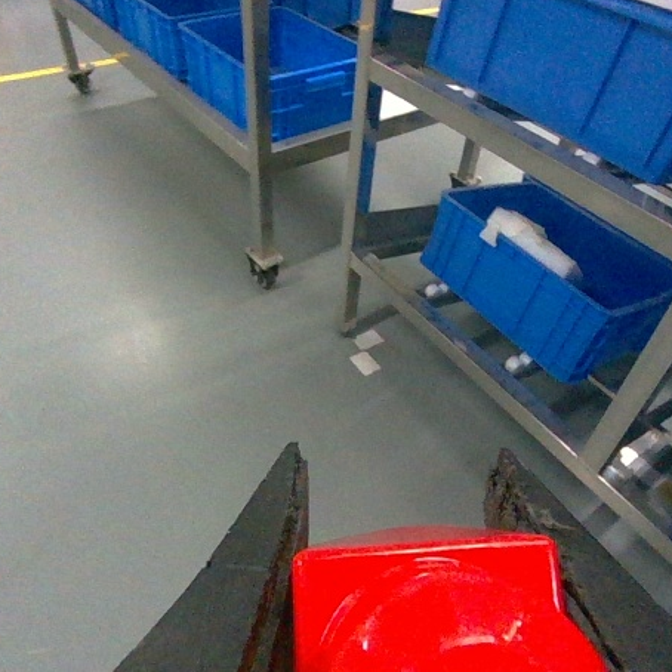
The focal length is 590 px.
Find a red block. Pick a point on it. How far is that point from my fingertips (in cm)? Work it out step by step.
Where the fingertips would meet: pixel (395, 465), depth ≈ 10.1 cm
Red block: pixel (416, 598), depth ≈ 6.7 cm
Forward = object depth - fingertip depth = 6.7 - 10.1 = -3.4 cm
Right of the fingertips ≈ -0.1 cm
Down from the fingertips ≈ 0.7 cm
Distance = sqrt(forward^2 + right^2 + down^2) = sqrt((-3.4)^2 + (-0.1)^2 + 0.7^2) = 3.5 cm
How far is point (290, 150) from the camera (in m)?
1.361
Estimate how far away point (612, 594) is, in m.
0.067
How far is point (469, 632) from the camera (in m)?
0.062
